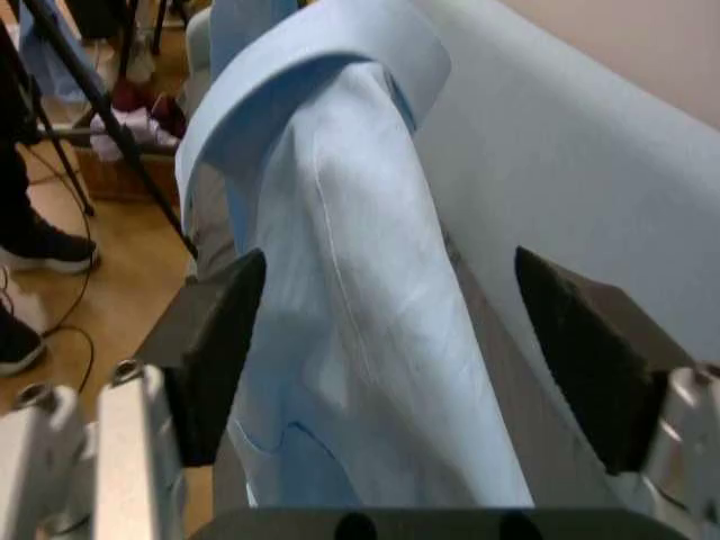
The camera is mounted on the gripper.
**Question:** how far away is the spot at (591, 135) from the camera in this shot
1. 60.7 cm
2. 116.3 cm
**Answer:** 1. 60.7 cm

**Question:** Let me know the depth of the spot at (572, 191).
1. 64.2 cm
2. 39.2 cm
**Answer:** 1. 64.2 cm

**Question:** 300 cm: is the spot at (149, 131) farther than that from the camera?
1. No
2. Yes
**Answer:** 1. No

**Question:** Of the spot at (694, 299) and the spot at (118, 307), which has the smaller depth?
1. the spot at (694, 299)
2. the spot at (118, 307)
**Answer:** 1. the spot at (694, 299)

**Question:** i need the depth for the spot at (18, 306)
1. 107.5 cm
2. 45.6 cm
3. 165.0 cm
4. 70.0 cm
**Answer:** 1. 107.5 cm

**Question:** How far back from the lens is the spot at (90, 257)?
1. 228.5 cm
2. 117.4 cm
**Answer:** 2. 117.4 cm

